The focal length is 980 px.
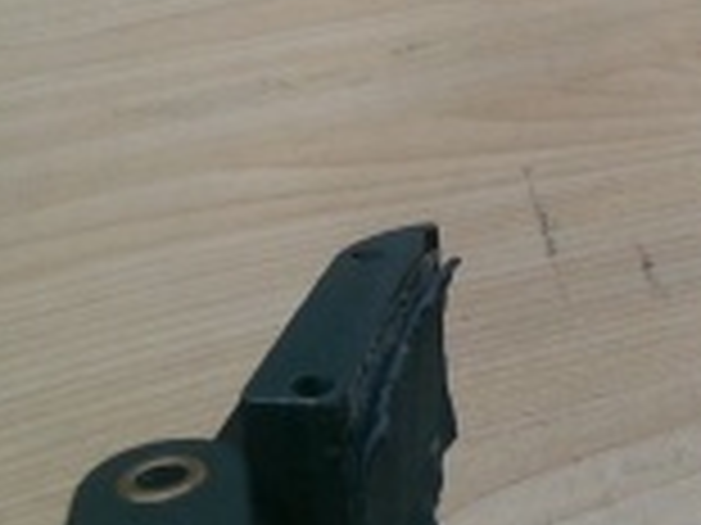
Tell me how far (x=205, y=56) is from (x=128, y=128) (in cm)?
3.2

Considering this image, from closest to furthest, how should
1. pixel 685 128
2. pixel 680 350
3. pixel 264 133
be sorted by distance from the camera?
pixel 680 350 < pixel 685 128 < pixel 264 133

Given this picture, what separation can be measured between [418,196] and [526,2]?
3.09 inches

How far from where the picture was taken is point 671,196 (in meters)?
0.235

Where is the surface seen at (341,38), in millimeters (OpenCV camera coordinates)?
(-2, -65, 288)

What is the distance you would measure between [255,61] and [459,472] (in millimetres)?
139

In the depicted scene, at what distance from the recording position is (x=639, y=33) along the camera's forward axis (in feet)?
0.886

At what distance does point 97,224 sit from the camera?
0.262m

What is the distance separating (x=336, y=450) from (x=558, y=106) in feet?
0.663

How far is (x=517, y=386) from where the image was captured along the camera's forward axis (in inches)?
8.39

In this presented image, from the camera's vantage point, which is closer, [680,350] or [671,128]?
[680,350]

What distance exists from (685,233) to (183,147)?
0.133 m

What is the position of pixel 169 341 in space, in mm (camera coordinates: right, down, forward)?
(-39, 18, 237)

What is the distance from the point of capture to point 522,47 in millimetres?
274

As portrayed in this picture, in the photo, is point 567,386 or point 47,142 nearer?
point 567,386

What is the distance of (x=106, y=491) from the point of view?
7.1 cm

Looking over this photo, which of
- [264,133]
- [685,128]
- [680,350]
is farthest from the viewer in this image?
[264,133]

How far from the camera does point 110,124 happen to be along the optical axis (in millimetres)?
282

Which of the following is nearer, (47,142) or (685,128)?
(685,128)

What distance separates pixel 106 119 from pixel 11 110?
2.7cm

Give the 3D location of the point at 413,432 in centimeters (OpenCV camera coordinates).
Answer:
(0.6, 1.5, 8.6)

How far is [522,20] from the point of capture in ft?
0.922

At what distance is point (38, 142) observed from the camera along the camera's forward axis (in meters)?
0.282
